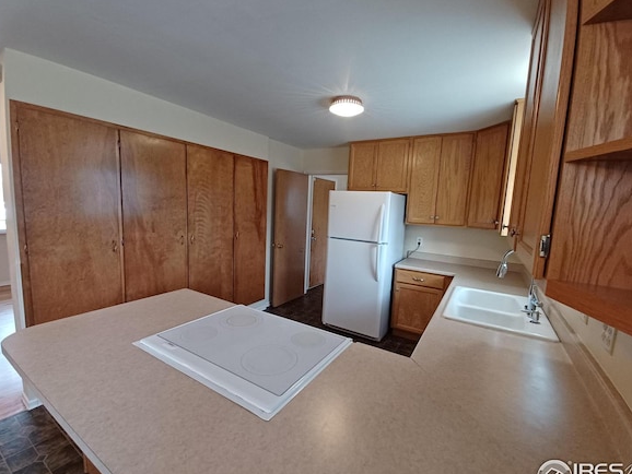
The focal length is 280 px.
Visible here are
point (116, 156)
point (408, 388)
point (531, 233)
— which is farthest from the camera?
point (116, 156)

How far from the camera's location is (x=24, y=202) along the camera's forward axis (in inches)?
70.1

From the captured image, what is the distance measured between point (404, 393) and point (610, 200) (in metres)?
0.72

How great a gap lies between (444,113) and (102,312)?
2.76 meters

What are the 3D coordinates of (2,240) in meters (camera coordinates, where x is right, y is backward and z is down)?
(-4.79, -4.33, 0.06)

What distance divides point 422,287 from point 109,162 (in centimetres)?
299

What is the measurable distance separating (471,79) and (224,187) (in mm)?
2417

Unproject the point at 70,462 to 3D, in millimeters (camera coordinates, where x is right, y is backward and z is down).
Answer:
(-1392, -1580, 1285)

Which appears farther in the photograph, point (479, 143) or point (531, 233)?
point (479, 143)

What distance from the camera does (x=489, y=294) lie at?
2.04m

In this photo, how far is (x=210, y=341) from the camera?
3.70 ft

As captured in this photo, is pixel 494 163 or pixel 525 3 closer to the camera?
pixel 525 3

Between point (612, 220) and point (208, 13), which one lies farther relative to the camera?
point (208, 13)

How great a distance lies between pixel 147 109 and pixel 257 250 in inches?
73.3

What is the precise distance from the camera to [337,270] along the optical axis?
10.4 ft

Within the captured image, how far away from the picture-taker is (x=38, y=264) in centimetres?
187

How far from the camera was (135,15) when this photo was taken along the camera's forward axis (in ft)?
4.36

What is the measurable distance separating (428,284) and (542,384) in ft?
6.23

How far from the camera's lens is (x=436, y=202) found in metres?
2.99

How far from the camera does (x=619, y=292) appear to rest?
49 centimetres

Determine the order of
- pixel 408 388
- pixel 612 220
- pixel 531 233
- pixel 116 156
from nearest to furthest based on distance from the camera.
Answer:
pixel 612 220 → pixel 531 233 → pixel 408 388 → pixel 116 156

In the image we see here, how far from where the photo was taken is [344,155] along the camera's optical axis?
385 cm

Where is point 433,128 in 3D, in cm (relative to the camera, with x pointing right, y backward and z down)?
(119, -277, -109)
